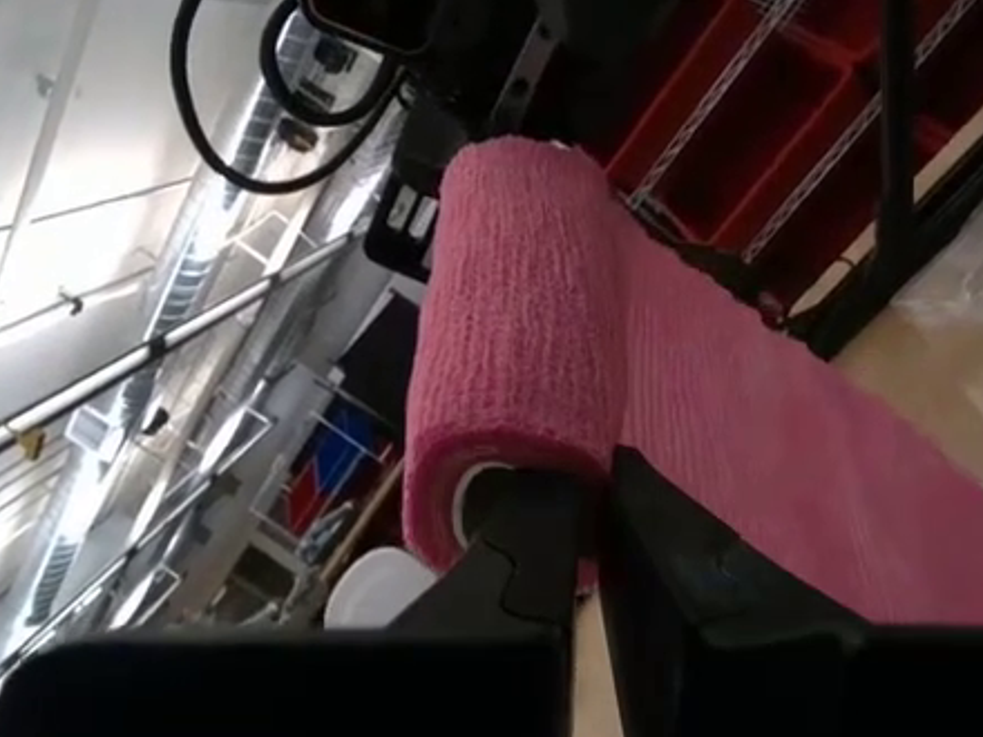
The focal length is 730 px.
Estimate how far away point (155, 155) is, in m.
3.949
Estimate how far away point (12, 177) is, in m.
3.174
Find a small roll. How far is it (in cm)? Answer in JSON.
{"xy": [517, 380], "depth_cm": 10.0}
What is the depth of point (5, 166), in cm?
309.6
